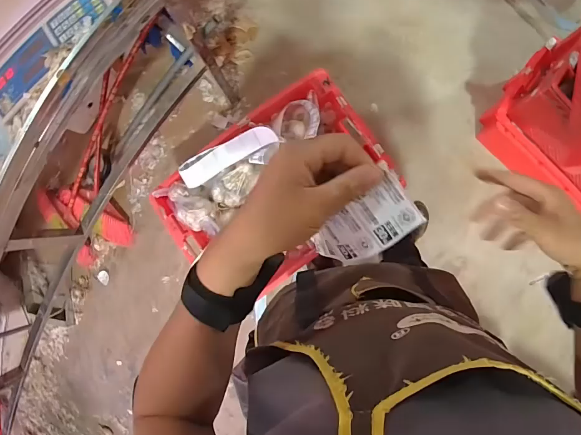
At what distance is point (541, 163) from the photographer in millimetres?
1041

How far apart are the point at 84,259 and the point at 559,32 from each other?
2.378m

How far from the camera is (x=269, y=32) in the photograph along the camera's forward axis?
4.520ft

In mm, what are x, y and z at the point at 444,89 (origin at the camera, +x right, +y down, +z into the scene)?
(594, -511, 1368)

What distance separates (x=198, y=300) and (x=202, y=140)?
3.906 ft

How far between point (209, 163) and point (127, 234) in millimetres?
593

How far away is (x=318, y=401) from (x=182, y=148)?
1.306m

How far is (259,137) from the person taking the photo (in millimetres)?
1046

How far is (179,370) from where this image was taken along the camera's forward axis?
302 mm

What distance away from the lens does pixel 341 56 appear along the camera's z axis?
4.649 feet

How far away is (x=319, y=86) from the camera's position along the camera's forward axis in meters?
1.053

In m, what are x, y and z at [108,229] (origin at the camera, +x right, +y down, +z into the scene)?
(-0.733, 0.057, 1.407)

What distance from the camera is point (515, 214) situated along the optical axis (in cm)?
30.7

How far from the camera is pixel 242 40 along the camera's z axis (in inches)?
53.89

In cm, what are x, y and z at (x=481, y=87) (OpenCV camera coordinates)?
(76.4, -53.9, 136.5)

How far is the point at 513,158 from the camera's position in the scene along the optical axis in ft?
3.692

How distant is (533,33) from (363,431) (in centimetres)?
180.8
